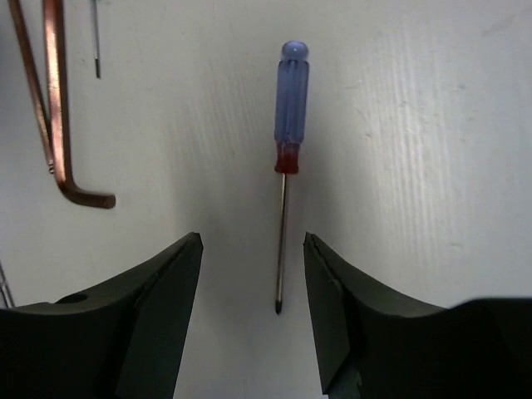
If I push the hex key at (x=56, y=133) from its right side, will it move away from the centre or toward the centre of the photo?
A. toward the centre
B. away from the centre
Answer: B
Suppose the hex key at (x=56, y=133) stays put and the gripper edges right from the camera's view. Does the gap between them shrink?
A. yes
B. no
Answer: B
